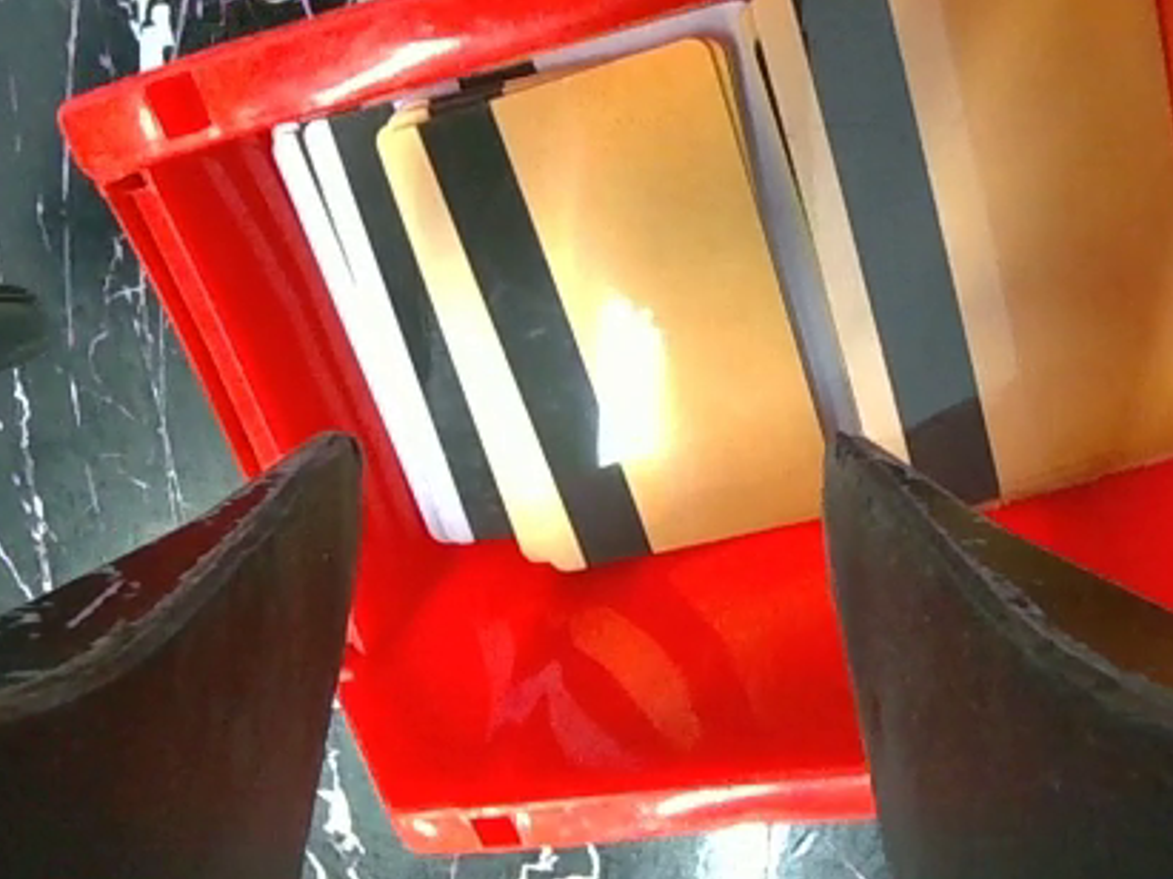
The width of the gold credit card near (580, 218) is 5.7 centimeters.
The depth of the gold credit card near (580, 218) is 18.1 centimeters.
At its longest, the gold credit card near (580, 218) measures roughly 8.5 centimeters.
